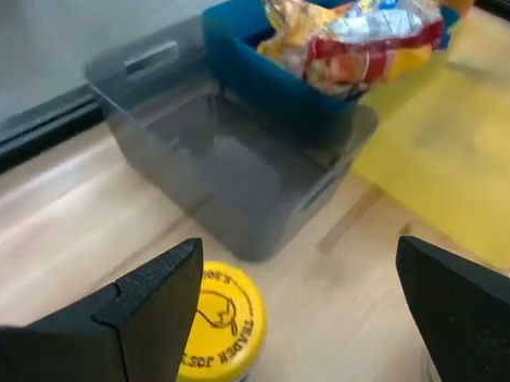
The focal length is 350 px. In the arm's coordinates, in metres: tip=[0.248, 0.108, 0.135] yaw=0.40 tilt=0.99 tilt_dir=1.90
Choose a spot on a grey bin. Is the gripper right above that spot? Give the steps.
Grey bin: at (233, 177)
Where the gripper would land: (261, 357)
Gap right in the image ≈ -0.028 m
Gap up in the image ≈ 0.147 m
Image right, in the arm's axes = (cos(yaw), sin(yaw)) = (cos(0.40), sin(0.40)) = (0.921, 0.389)
Image up, in the arm's axes = (-sin(yaw), cos(yaw)) = (-0.389, 0.921)
Move = gap right × image right + gap up × image up = -0.028 × (0.921, 0.389) + 0.147 × (-0.389, 0.921) = (-0.083, 0.124) m
Goal = tip + move = (0.248, 0.108) + (-0.083, 0.124) = (0.165, 0.232) m
Length of the move = √((-0.083)² + 0.124²) = 0.149 m
Lined up (within 0.02 m)? 0.149 ≥ 0.02, so no
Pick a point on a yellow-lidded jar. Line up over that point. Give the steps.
Yellow-lidded jar: at (222, 323)
Where the gripper would land: (261, 357)
Gap right in the image ≈ -0.024 m
Gap up in the image ≈ -0.010 m (measured parallel to the ground, though from here the point appears above the landing spot)
Image right, in the arm's axes = (cos(yaw), sin(yaw)) = (cos(0.40), sin(0.40)) = (0.921, 0.389)
Image up, in the arm's axes = (-sin(yaw), cos(yaw)) = (-0.389, 0.921)
Move = gap right × image right + gap up × image up = -0.024 × (0.921, 0.389) + (-0.010) × (-0.389, 0.921) = (-0.018, -0.019) m
Goal = tip + move = (0.248, 0.108) + (-0.018, -0.019) = (0.230, 0.089) m
Length of the move = √((-0.018)² + (-0.019)²) = 0.026 m
Lined up before moving (within 0.02 m)? 0.026 ≥ 0.02, so no
